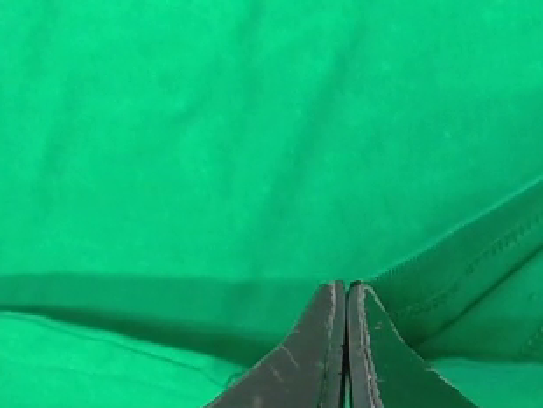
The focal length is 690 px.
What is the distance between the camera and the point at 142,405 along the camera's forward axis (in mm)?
295

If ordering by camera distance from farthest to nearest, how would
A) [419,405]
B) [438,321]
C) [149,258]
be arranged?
[149,258] > [438,321] > [419,405]

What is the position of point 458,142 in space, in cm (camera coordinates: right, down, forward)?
(6.8, -2.2, 24.6)

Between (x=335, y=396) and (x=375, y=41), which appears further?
(x=375, y=41)

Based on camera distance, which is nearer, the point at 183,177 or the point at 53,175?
the point at 183,177

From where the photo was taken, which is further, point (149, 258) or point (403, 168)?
point (149, 258)

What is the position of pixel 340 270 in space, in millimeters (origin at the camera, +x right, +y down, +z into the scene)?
(27, 26, 266)

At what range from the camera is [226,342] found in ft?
0.937

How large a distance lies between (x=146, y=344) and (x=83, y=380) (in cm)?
3.4

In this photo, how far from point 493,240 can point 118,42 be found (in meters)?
0.175

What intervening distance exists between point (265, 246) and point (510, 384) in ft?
0.352

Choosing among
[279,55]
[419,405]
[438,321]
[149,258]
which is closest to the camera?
[419,405]

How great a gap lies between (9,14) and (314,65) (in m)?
0.147

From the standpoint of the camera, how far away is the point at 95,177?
12.11 inches

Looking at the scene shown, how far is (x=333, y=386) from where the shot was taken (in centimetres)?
9.3

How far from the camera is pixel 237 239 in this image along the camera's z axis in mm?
282

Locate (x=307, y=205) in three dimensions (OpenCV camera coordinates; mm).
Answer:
(14, 1, 270)

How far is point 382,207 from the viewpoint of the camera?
0.258 m

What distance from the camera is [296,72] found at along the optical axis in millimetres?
270

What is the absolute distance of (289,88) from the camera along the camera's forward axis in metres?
0.271

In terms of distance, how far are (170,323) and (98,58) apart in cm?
11.7

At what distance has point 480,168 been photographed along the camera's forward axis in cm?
24.3
